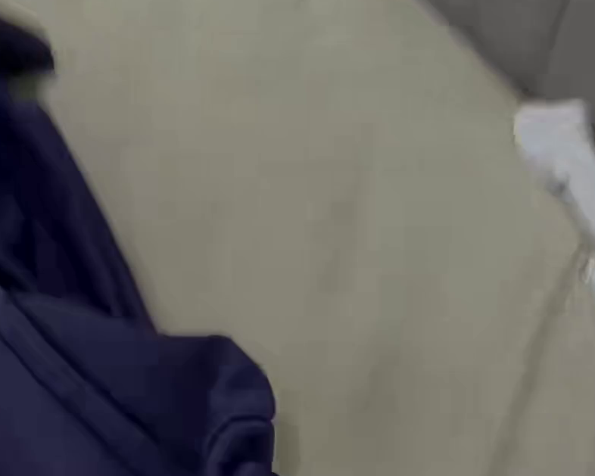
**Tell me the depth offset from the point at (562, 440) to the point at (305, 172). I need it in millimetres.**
86

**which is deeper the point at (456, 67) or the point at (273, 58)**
point at (456, 67)

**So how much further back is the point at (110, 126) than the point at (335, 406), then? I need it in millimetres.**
100

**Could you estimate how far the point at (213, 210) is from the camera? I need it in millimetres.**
204

